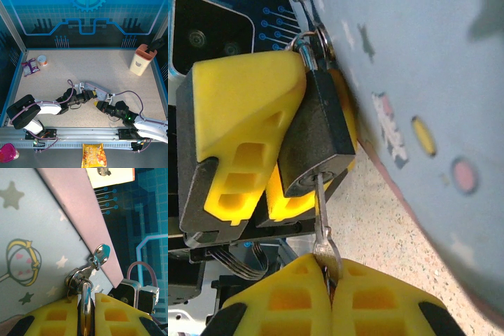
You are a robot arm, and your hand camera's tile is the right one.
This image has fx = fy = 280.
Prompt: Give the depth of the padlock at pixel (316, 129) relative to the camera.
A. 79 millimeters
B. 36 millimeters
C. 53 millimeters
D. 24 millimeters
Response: A

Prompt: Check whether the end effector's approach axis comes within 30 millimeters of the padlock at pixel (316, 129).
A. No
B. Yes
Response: A

